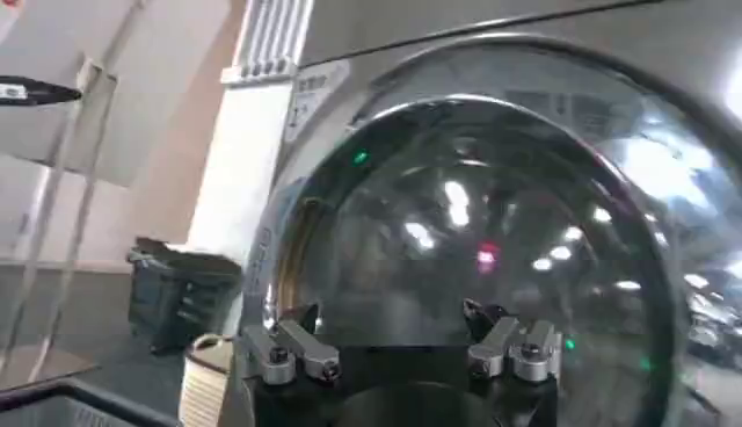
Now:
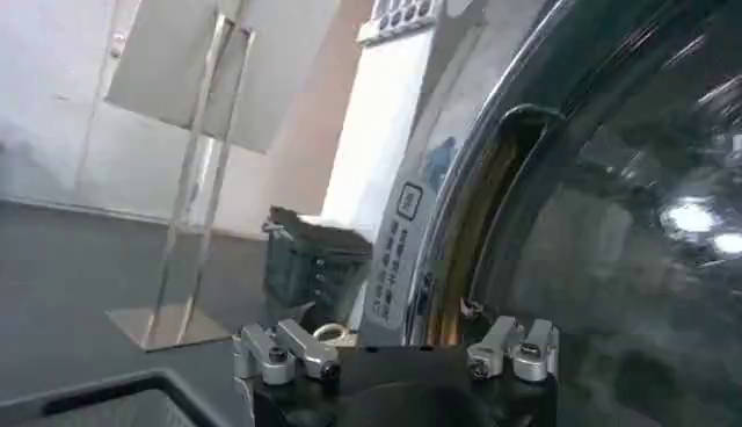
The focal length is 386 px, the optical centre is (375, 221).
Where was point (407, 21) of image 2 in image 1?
[266, 73]
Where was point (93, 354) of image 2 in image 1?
out of view
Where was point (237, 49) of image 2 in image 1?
[103, 93]
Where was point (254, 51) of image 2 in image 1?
[121, 95]
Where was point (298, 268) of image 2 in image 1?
[169, 294]
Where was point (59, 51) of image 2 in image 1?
out of view
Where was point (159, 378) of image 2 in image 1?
[66, 387]
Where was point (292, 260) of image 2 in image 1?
[162, 287]
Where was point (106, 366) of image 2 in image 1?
out of view
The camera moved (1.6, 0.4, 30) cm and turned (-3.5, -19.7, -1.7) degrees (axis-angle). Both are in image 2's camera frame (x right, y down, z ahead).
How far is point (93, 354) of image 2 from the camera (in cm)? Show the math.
Same point in image 1: out of view, so can't triangulate
Depth by eye ≈ 97.2 cm
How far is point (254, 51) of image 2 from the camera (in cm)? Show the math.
Same point in image 1: (121, 95)
Lens distortion: small
Corrected for the turn = (121, 95) rotated by (3.5, 19.7, 1.7) degrees = (282, 83)
Shift in y = 83 - 51 = 32 px
Pixels from centre = 83 - 221 = -138 px
Depth = (focal length × move down - pixels from centre × move ahead) / shift = (386 × 0.4 - (-138) × 30) / 32 = (154.4 - (-4140)) / 32 = 4294.4 / 32 = 134.2 cm
